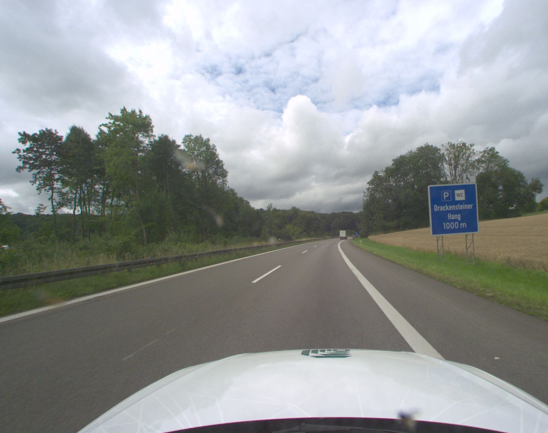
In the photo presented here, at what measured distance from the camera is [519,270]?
12171 millimetres

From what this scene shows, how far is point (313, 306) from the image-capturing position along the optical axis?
641 centimetres

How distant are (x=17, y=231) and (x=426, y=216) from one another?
1449 inches

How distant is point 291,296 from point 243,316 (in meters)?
2.09

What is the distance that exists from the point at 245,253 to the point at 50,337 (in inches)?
805

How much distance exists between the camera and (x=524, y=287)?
649 centimetres

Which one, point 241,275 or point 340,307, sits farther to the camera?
point 241,275

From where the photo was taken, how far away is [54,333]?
5445 millimetres

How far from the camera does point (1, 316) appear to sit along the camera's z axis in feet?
23.0

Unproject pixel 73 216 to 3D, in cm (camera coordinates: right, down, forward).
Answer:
(-3290, 31, 5658)

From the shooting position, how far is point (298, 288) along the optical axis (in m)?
8.81

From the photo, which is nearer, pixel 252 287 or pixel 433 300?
pixel 433 300

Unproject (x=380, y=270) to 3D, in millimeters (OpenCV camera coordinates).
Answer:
(4835, 2387, 12784)

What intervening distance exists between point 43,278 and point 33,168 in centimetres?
4892

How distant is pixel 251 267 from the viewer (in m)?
15.7

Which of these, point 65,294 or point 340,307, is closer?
point 340,307

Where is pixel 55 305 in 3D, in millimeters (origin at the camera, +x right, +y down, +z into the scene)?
(-5003, 2101, 7842)

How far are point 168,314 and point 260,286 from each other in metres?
3.59

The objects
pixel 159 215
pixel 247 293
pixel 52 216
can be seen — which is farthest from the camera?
pixel 52 216

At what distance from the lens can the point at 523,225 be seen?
112 feet

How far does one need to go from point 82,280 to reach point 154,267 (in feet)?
13.8

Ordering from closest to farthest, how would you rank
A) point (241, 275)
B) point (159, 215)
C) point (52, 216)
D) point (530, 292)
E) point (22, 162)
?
point (530, 292) < point (241, 275) < point (159, 215) < point (22, 162) < point (52, 216)

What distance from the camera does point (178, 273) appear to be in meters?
13.8
